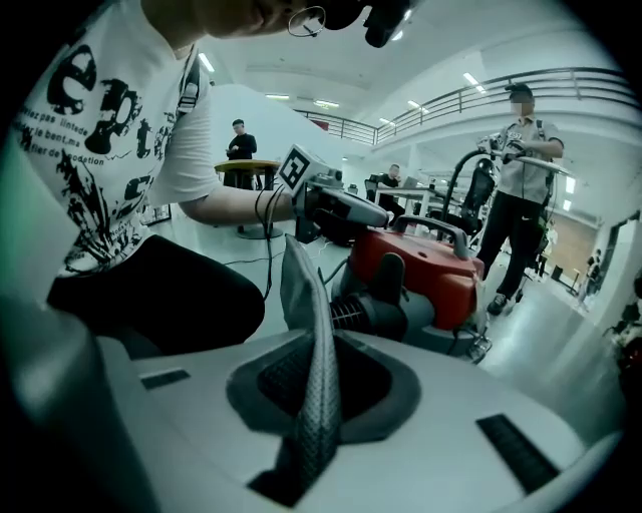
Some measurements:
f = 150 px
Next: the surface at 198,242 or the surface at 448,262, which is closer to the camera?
The surface at 448,262
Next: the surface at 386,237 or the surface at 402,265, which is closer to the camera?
The surface at 402,265
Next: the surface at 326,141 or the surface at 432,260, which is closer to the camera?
The surface at 432,260
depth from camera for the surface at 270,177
1404 millimeters
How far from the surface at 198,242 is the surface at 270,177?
997 millimeters
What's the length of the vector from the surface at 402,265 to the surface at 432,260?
48 millimeters
